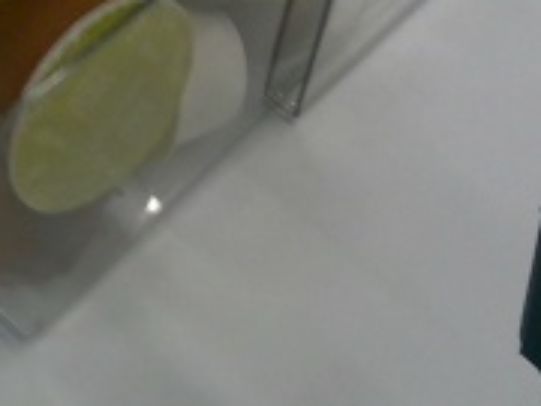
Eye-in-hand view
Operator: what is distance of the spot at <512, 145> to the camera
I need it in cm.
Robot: 24.1cm
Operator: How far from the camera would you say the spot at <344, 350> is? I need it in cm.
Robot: 19.8cm
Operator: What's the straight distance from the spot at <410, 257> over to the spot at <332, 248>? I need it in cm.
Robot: 2.5cm
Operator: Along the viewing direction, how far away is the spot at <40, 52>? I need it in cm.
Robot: 12.0cm
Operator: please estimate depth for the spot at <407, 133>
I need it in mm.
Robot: 237mm
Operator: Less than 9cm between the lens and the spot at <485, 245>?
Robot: nope
